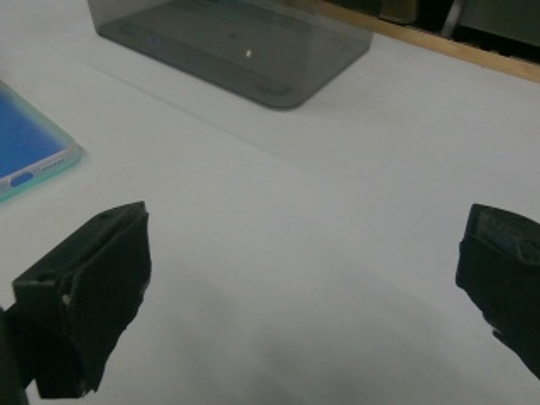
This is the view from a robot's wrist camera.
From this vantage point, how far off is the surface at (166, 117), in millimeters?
257 mm.

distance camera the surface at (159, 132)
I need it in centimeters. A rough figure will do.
25 cm.

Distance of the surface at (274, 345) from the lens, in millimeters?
153 mm.

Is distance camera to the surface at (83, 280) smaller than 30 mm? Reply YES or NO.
NO.

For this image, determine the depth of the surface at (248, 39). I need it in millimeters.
246 mm.

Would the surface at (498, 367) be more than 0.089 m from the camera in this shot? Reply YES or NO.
YES.

